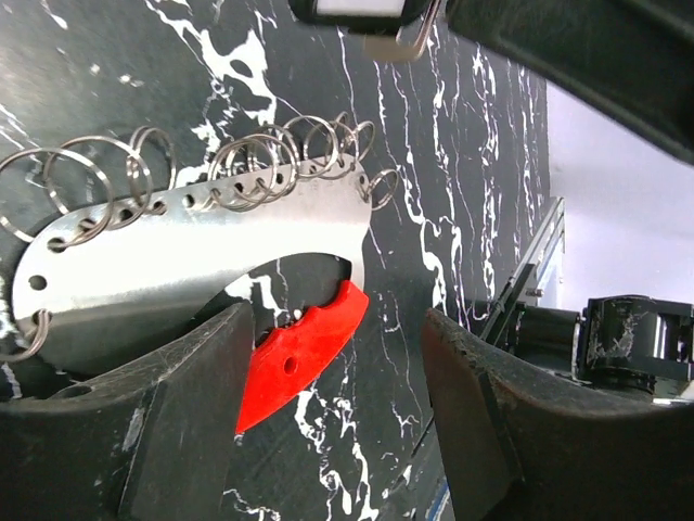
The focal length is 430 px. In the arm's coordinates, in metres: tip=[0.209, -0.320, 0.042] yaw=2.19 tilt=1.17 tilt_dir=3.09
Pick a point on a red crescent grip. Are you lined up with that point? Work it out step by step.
Red crescent grip: at (295, 353)
Going straight down, the gripper lands at: (276, 309)
Error right in the image ≈ 0.003 m
Error up in the image ≈ -0.017 m
Image right, in the arm's axes = (cos(yaw), sin(yaw)) = (cos(2.19), sin(2.19)) = (-0.580, 0.814)
Image up, in the arm's axes = (-sin(yaw), cos(yaw)) = (-0.814, -0.580)
Move = error right × image right + error up × image up = 0.003 × (-0.580, 0.814) + (-0.017) × (-0.814, -0.580) = (0.012, 0.012) m
Target = tip + move = (0.209, -0.320) + (0.012, 0.012) = (0.221, -0.308) m
Distance to move = √(0.012² + 0.012²) = 0.017 m
Lined up (within 0.02 m)? 0.017 < 0.02, so yes
